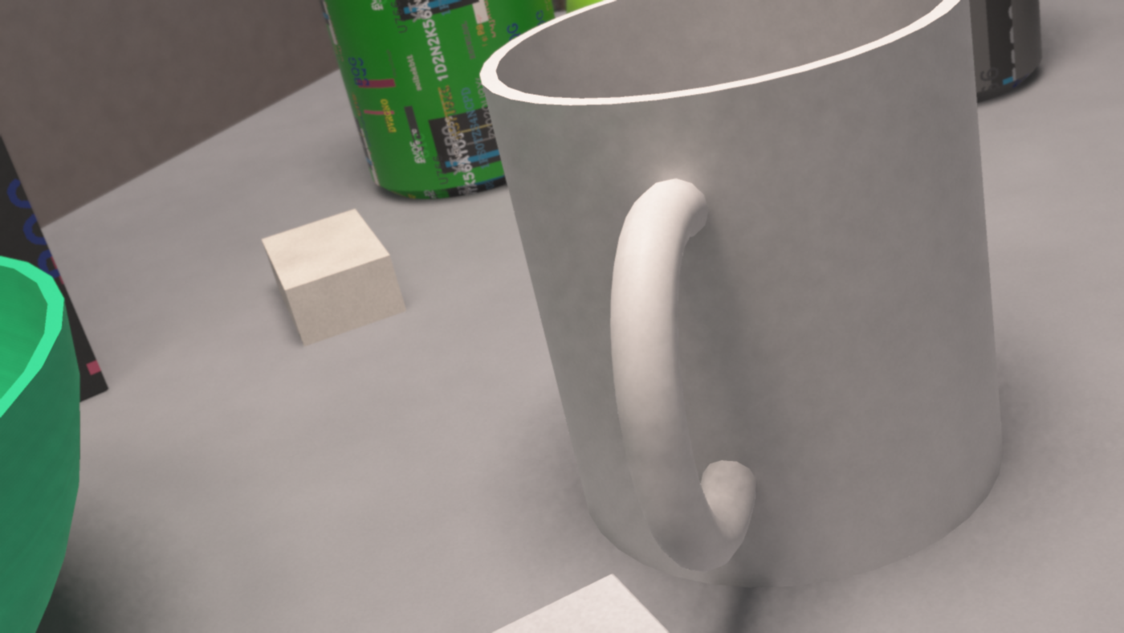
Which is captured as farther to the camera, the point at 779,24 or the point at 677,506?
the point at 779,24

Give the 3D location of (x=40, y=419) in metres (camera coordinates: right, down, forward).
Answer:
(-0.086, 0.017, 0.204)

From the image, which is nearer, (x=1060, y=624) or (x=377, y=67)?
(x=1060, y=624)

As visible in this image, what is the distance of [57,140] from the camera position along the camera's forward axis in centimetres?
339.1

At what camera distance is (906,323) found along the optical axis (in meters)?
0.212

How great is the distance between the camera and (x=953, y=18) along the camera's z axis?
20.4cm

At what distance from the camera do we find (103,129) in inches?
137.47

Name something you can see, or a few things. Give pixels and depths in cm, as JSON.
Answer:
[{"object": "mug", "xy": [774, 279], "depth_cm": 20.3}]

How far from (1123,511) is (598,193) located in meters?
0.115

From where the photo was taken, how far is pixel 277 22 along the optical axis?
12.792ft

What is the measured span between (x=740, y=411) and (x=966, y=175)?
57 millimetres

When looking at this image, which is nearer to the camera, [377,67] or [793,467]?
[793,467]

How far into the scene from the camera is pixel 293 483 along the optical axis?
30.4 cm

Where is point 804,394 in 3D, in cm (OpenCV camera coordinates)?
(4.1, 1.3, 21.2)

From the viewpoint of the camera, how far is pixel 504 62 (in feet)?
0.791

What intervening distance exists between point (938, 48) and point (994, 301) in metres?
0.125

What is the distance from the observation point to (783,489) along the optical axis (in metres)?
0.221

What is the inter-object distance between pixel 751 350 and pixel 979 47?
26.3cm
